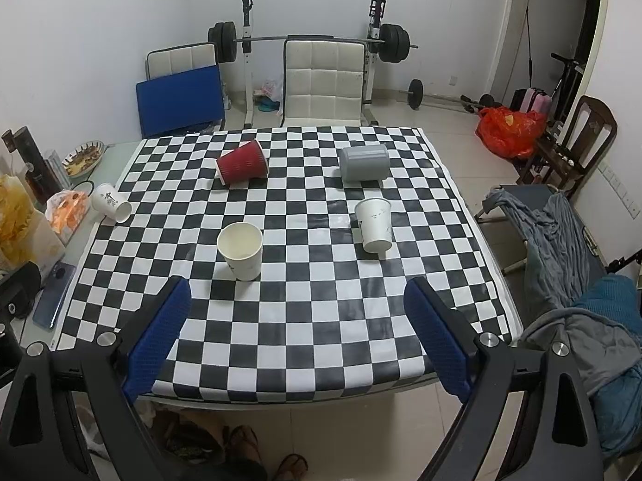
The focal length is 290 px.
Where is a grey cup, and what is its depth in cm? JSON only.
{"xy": [365, 162], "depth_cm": 61.4}
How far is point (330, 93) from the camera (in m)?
1.364
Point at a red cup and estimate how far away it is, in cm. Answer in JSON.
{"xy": [243, 162], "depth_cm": 61.9}
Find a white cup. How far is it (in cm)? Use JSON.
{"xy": [374, 225], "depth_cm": 50.2}
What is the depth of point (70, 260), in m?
0.489
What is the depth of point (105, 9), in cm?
79.7
